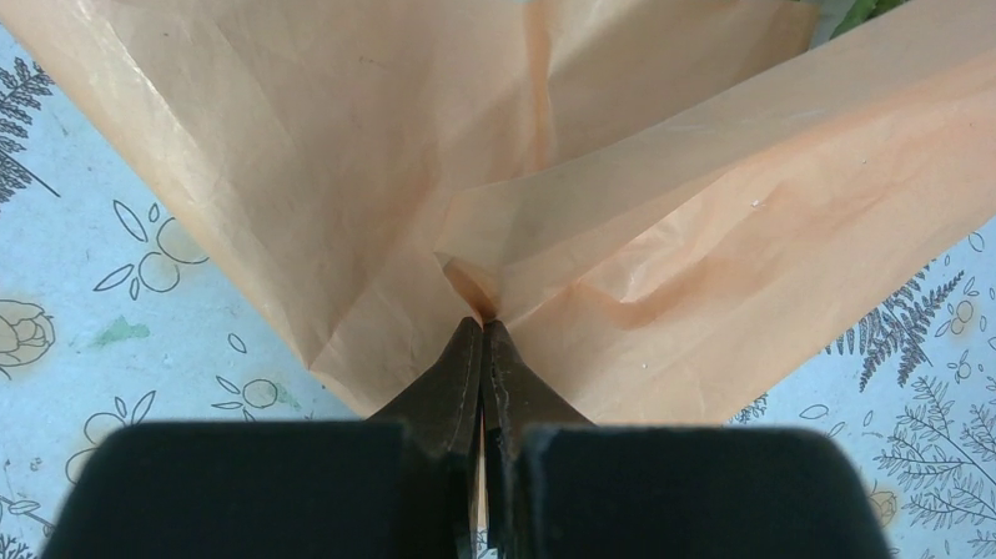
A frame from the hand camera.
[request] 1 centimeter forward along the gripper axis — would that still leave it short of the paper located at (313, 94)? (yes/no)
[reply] yes
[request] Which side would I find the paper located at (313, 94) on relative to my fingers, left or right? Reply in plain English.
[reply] Horizontally, the paper located at (313, 94) is offset from the gripper to the left.
